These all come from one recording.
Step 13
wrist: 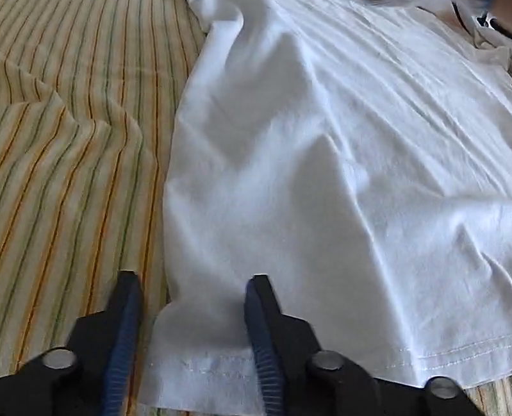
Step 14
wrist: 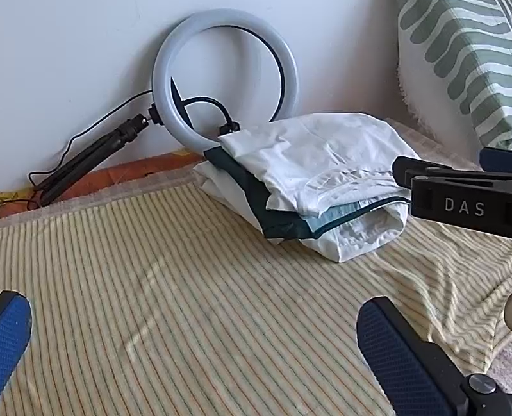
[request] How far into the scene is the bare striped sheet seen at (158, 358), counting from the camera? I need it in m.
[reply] approx. 0.323 metres
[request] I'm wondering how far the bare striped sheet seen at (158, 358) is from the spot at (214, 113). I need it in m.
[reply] approx. 0.434 metres
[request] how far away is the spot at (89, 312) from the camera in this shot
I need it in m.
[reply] approx. 0.362 metres
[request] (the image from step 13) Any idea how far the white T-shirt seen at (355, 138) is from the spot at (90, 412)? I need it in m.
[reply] approx. 0.184 metres
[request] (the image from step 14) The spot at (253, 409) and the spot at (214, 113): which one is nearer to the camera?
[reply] the spot at (253, 409)
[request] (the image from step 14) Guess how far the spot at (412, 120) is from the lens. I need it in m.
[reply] approx. 0.819 metres
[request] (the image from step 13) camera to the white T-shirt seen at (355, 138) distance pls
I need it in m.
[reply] approx. 0.207 metres
